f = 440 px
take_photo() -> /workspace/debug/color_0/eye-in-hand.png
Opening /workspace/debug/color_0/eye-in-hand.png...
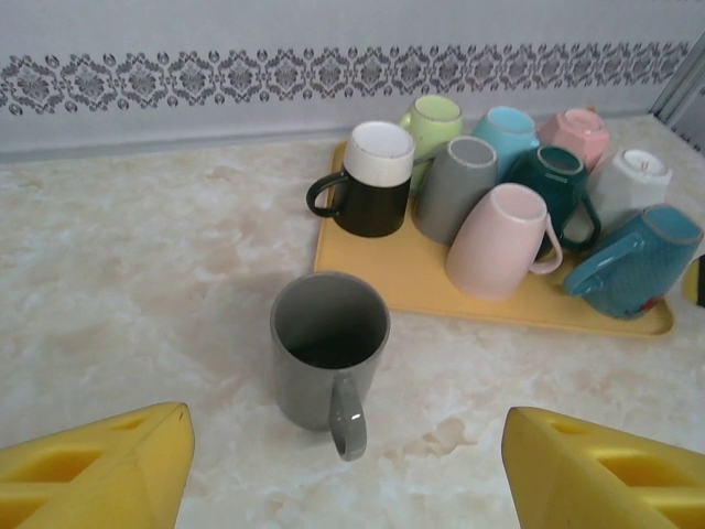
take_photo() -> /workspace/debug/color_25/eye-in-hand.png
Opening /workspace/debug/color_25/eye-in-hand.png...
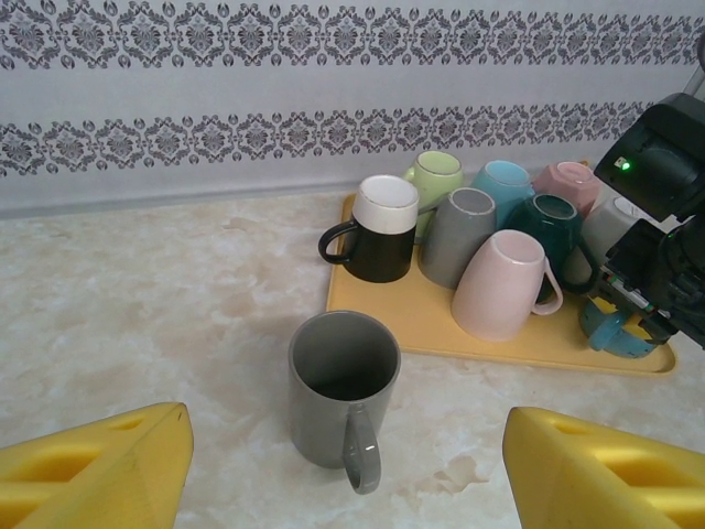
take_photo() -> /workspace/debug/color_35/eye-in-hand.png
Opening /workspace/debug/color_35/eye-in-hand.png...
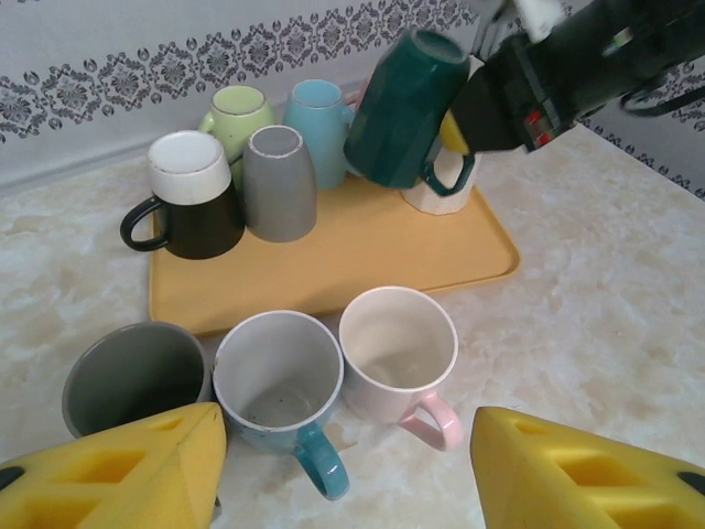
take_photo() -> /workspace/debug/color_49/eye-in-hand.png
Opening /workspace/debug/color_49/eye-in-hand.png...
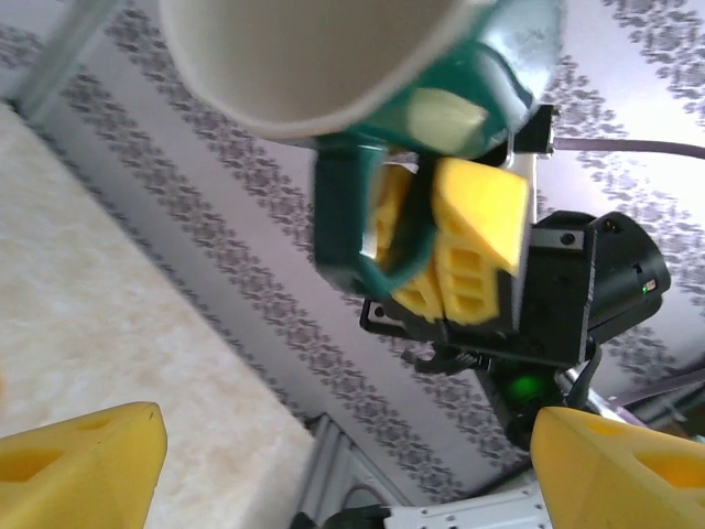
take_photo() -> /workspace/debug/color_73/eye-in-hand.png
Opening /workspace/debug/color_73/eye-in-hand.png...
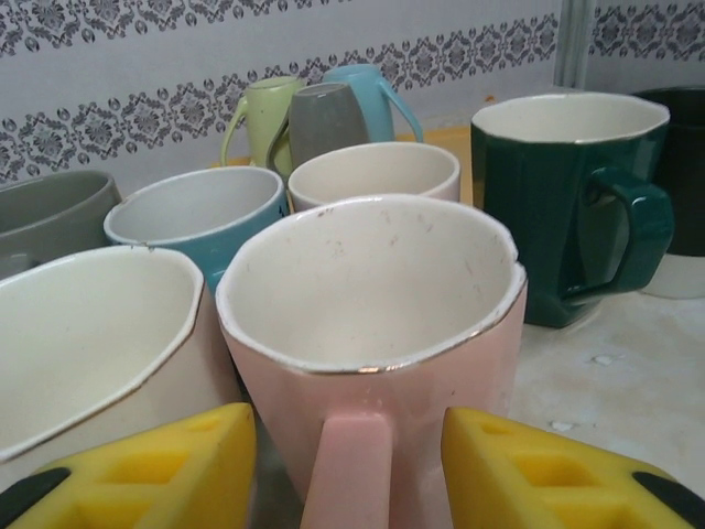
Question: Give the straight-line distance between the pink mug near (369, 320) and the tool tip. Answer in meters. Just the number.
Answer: 0.074

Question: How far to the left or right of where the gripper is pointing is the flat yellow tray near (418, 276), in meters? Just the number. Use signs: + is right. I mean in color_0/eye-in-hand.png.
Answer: +0.076

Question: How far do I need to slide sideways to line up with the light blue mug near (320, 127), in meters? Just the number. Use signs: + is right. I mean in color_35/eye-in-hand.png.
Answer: -0.031

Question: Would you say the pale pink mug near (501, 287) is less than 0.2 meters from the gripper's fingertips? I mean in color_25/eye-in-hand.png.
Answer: No.

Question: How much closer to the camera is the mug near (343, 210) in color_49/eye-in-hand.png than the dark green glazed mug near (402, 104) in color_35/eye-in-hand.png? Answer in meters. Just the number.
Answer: 0.234

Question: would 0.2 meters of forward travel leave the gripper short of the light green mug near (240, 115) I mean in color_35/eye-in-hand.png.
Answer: Yes.

